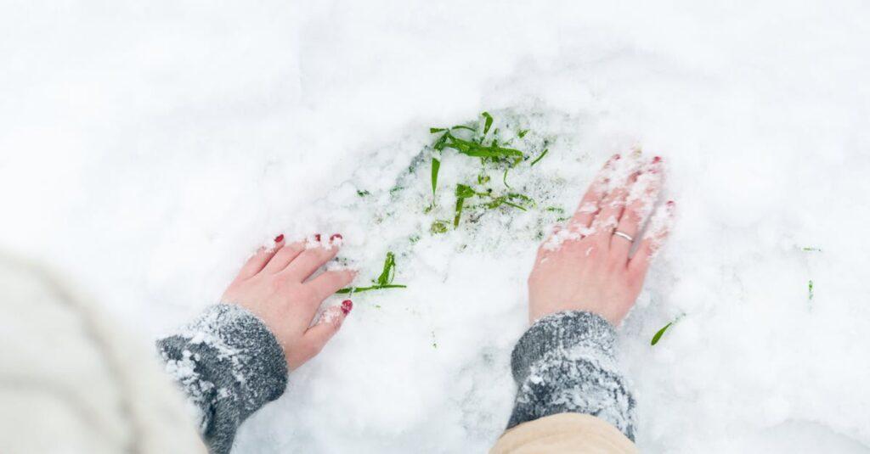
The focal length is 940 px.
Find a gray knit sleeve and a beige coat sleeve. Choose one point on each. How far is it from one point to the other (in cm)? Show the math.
Gray knit sleeve: at (571, 372), depth ≈ 84.3 cm
Beige coat sleeve: at (563, 435), depth ≈ 76.6 cm
Difference in the image plane ≈ 4.4 cm
Depth difference = 84.3 - 76.6 = 7.7 cm
Straight-line distance = √(difference in the image plane² + depth difference²) = √(4.4² + 7.7²) = 8.9 cm
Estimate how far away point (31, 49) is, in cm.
94.3
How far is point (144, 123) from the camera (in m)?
0.926
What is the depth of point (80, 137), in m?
0.925
